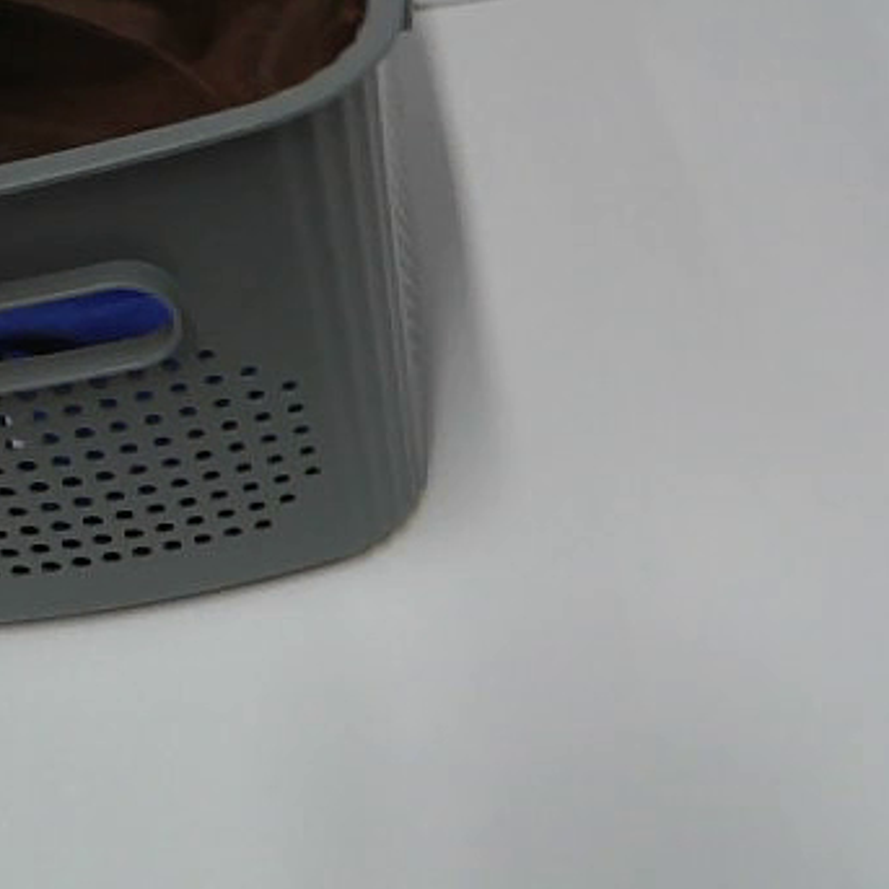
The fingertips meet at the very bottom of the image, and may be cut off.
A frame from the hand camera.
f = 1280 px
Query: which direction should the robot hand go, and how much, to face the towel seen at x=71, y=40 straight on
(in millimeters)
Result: left 119; up 77
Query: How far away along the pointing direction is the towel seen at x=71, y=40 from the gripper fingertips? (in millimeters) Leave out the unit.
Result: 423
